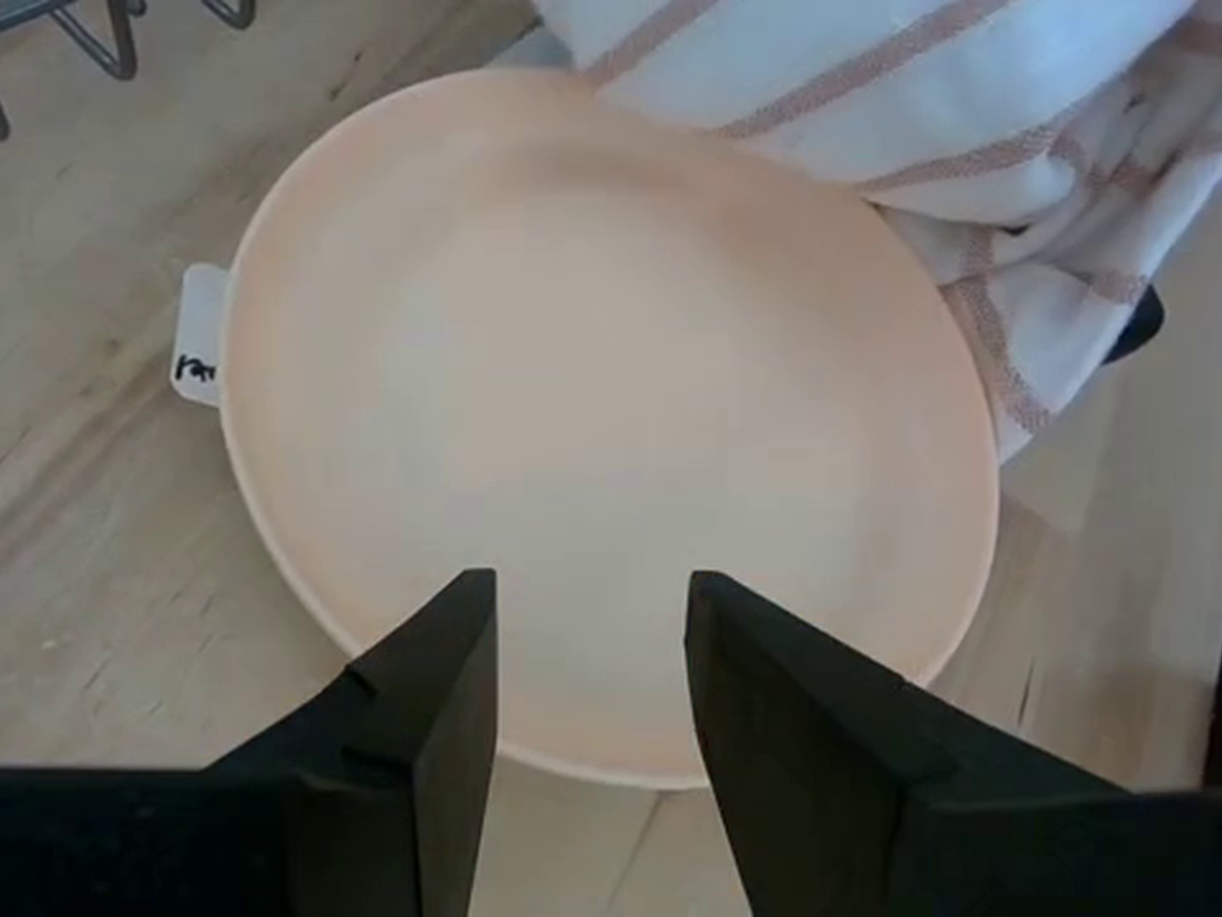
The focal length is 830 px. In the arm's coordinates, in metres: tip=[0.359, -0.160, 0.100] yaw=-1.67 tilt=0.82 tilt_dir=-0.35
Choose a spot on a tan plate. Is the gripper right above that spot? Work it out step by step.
Tan plate: at (599, 373)
Spot straight below the gripper: (430, 717)
Gap right in the picture ≈ 0.041 m
Gap up in the picture ≈ 0.091 m
Picture right, in the arm's axes = (cos(yaw), sin(yaw)) = (cos(-1.67), sin(-1.67)) = (-0.099, -0.995)
Picture up, in the arm's axes = (-sin(yaw), cos(yaw)) = (0.995, -0.099)
Move = gap right × picture right + gap up × picture up = 0.041 × (-0.099, -0.995) + 0.091 × (0.995, -0.099) = (0.086, -0.050) m
Goal = tip + move = (0.359, -0.160) + (0.086, -0.050) = (0.445, -0.210) m
Length of the move = √(0.086² + (-0.050)²) = 0.099 m
Lined up (within 0.02 m)? 0.099 ≥ 0.02, so no
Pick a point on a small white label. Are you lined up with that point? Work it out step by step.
Small white label: at (197, 340)
Spot straight below the gripper: (430, 717)
Gap right in the picture ≈ -0.066 m
Gap up in the picture ≈ 0.095 m
Picture right, in the arm's axes = (cos(yaw), sin(yaw)) = (cos(-1.67), sin(-1.67)) = (-0.099, -0.995)
Picture up, in the arm's axes = (-sin(yaw), cos(yaw)) = (0.995, -0.099)
Move = gap right × picture right + gap up × picture up = -0.066 × (-0.099, -0.995) + 0.095 × (0.995, -0.099) = (0.101, 0.056) m
Goal = tip + move = (0.359, -0.160) + (0.101, 0.056) = (0.460, -0.104) m
Length of the move = √(0.101² + 0.056²) = 0.115 m
Lined up (within 0.02 m)? 0.115 ≥ 0.02, so no
